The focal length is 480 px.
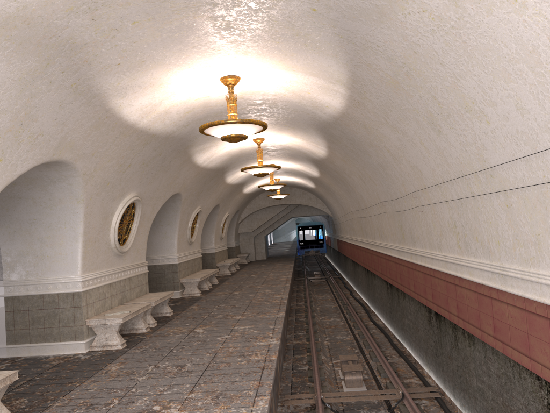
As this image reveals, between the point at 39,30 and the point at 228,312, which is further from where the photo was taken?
the point at 228,312

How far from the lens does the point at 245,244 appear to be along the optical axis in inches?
1094

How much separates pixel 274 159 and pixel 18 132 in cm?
1069

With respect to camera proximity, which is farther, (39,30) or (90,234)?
(90,234)

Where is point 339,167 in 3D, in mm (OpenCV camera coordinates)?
(1685, -1014, 12400)

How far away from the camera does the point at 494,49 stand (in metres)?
3.31

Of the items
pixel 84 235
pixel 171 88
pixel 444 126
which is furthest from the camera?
pixel 84 235

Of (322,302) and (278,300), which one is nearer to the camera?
(278,300)

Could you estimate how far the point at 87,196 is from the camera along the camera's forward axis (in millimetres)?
7449

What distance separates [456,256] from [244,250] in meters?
22.1

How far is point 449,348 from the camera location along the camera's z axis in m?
7.15

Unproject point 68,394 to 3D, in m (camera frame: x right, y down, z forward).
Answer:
(-2.41, 2.19, 5.56)

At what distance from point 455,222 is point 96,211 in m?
5.61

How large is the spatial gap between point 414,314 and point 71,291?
20.6ft

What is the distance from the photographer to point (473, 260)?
18.2ft

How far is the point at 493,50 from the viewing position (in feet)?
10.9

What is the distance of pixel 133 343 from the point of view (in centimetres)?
801

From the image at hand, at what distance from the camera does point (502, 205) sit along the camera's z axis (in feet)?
14.8

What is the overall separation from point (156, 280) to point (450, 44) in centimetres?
1155

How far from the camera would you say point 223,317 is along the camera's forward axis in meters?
9.96

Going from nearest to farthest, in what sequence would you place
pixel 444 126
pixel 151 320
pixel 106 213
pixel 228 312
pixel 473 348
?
pixel 444 126, pixel 473 348, pixel 106 213, pixel 151 320, pixel 228 312

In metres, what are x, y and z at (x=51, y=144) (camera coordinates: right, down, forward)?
(-2.74, -0.75, 5.84)

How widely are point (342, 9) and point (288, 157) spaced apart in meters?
10.6
